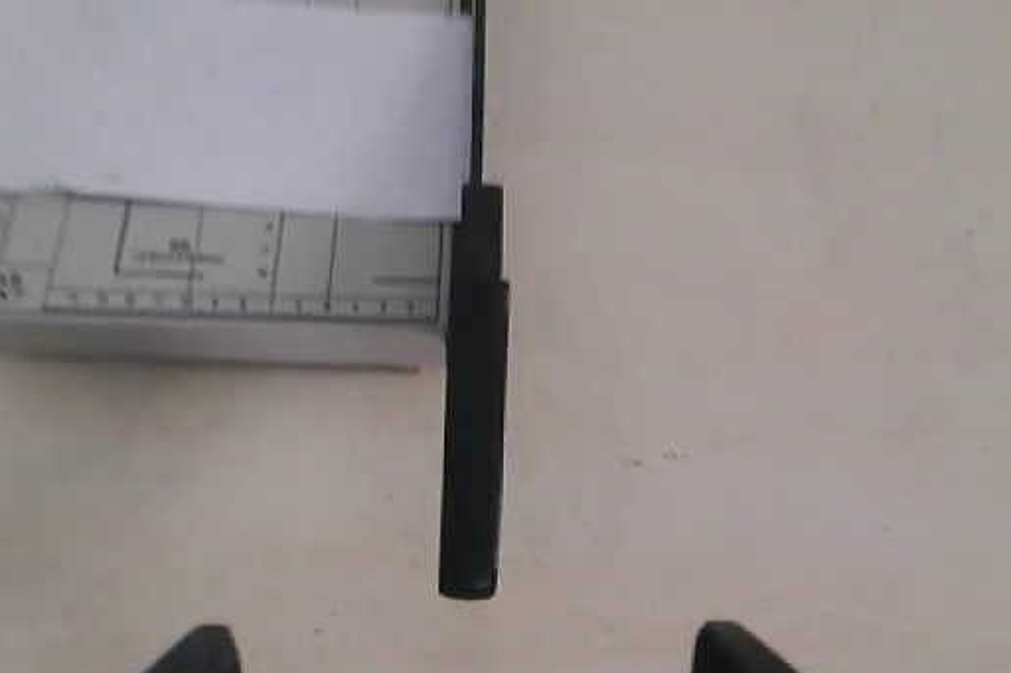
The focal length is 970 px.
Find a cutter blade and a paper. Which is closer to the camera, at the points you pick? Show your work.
Cutter blade: pixel (472, 425), depth ≈ 29.3 cm
Paper: pixel (176, 109), depth ≈ 39.1 cm
Depths: 29.3 < 39.1
Closer to the camera: cutter blade
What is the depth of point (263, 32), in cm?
40.9
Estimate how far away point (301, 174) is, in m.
0.378
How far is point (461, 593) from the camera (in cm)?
27.5
